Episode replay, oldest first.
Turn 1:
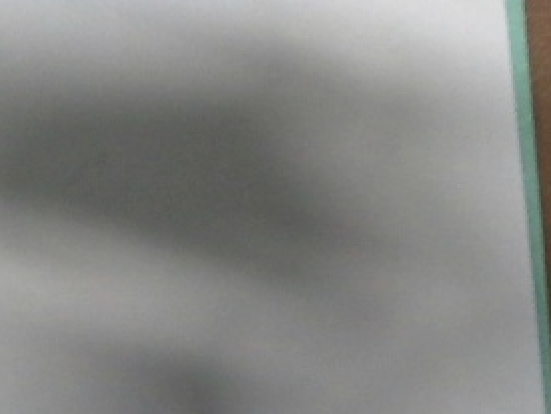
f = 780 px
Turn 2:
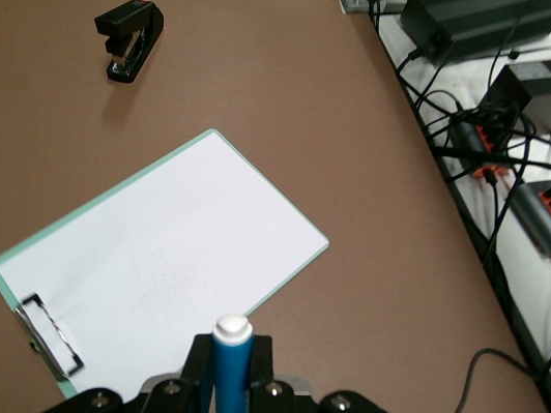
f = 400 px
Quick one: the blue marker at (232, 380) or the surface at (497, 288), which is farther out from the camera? the surface at (497, 288)
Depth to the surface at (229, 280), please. 17.1 inches
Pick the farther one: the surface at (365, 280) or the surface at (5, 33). the surface at (5, 33)
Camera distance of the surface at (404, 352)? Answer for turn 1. 6.0 inches
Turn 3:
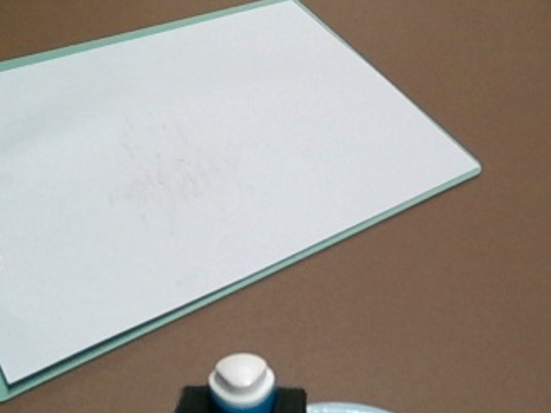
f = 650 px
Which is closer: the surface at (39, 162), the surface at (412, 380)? the surface at (412, 380)
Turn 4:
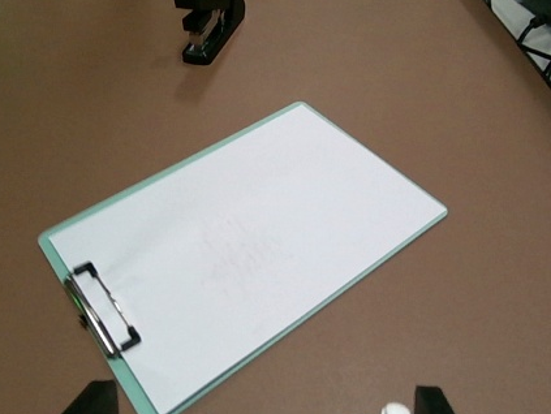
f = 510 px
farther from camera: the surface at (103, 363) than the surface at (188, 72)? nope
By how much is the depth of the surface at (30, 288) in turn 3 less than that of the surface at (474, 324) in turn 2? 5.3 inches
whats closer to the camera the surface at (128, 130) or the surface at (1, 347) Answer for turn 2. the surface at (1, 347)
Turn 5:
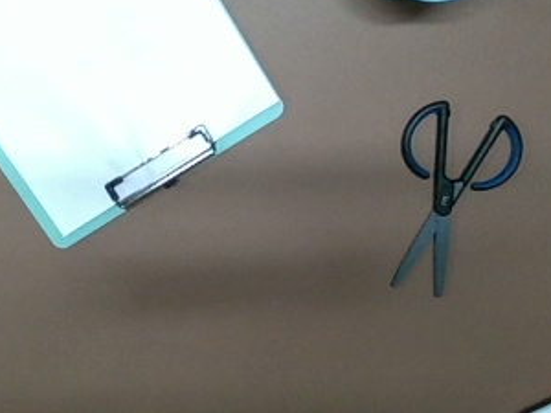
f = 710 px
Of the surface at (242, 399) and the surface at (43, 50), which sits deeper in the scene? the surface at (242, 399)
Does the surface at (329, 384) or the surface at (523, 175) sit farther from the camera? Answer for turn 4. the surface at (523, 175)
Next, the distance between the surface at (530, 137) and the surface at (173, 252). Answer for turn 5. 12.0 inches
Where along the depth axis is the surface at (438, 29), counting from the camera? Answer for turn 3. 20.4 inches
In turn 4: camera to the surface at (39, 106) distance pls 23.9 inches
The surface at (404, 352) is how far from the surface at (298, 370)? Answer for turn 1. 0.8 inches
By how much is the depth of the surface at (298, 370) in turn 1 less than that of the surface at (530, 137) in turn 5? 17.6 inches
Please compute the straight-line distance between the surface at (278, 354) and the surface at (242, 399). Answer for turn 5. 2.0 inches
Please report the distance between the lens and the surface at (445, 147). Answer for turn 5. 23.2 inches
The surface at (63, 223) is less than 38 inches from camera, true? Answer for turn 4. yep
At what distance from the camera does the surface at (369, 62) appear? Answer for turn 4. 24.6 inches
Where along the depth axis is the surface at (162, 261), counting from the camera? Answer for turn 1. 5.7 inches
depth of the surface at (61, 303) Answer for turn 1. 5.7 inches
